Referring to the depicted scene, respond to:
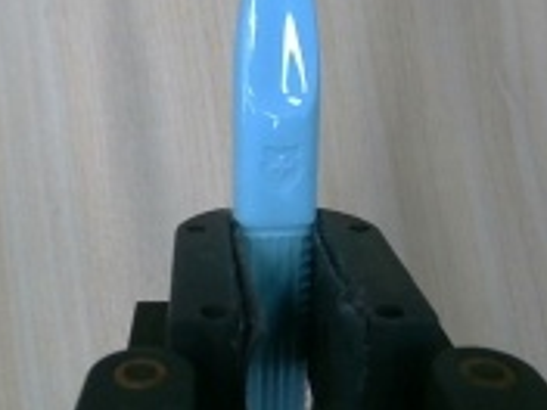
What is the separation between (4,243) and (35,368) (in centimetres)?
3.4

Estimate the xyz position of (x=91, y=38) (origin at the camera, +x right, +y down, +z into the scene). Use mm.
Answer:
(-48, -44, 175)

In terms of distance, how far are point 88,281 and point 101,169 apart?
0.096 feet

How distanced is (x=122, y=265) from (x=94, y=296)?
11mm

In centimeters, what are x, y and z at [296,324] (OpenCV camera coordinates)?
(0.3, 1.6, 9.2)

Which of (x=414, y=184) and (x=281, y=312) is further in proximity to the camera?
(x=414, y=184)

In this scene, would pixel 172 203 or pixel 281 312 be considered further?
pixel 172 203

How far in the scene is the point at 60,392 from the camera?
170 millimetres

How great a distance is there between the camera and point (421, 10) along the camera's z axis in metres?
0.17

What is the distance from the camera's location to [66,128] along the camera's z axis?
0.17m

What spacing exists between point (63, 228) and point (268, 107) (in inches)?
4.21

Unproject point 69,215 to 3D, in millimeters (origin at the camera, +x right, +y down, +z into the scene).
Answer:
(-53, 3, 173)

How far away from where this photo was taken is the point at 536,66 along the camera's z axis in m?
0.17

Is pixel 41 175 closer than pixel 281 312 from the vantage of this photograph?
No

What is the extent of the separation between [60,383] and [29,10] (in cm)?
9.9

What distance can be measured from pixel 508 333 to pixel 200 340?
11.1 cm

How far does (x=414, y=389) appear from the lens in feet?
0.24

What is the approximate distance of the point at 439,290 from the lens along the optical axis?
0.16 m

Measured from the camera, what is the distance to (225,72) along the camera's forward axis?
0.17m

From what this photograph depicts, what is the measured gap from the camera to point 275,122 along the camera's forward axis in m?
0.08

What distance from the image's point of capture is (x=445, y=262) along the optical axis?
164 mm
